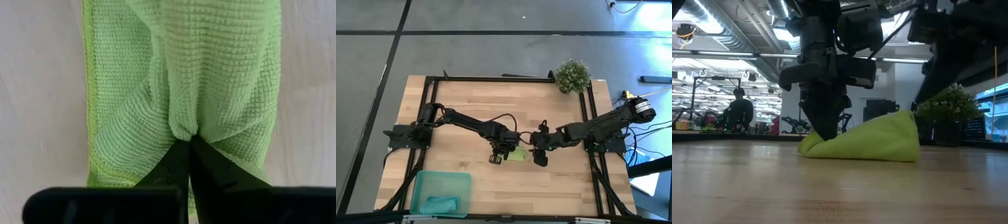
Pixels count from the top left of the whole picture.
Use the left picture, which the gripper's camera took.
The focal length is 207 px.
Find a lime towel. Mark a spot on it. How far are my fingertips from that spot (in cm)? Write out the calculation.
Where the fingertips would meet: at (183, 147), depth ≈ 11.0 cm
Lime towel: at (214, 77), depth ≈ 9.9 cm
Ahead = object depth − fingertip depth = 9.9 − 11.0 = -1.1 cm
Right of the fingertips ≈ 1.4 cm
Down from the fingertips ≈ -3.5 cm
Distance = √(ahead² + right² + down²) = √((-1.1)² + 1.4² + (-3.5)²) = 3.9 cm
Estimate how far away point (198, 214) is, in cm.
7.8
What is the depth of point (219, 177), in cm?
6.4
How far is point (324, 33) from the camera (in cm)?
11.1
